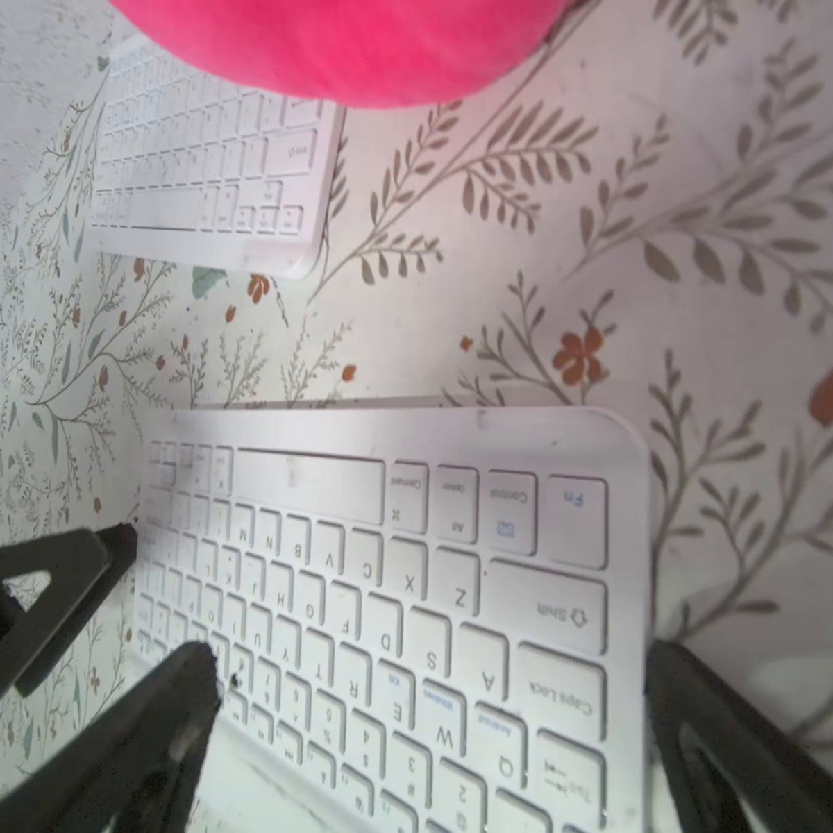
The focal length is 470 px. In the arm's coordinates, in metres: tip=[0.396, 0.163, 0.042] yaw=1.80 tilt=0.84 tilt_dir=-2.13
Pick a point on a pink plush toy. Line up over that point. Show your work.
Pink plush toy: at (364, 53)
Where the gripper would land: (510, 629)
Offset right in the image ≈ -0.013 m
Offset up in the image ≈ 0.128 m
Image right, in the arm's axes = (cos(yaw), sin(yaw)) = (cos(1.80), sin(1.80)) = (-0.227, 0.974)
Image up, in the arm's axes = (-sin(yaw), cos(yaw)) = (-0.974, -0.227)
Move = offset right × image right + offset up × image up = -0.013 × (-0.227, 0.974) + 0.128 × (-0.974, -0.227) = (-0.122, -0.042) m
New position = tip + move = (0.396, 0.163) + (-0.122, -0.042) = (0.274, 0.121) m
Distance to move = √((-0.122)² + (-0.042)²) = 0.129 m
Already lined up (within 0.02 m)? 0.129 ≥ 0.02, so no
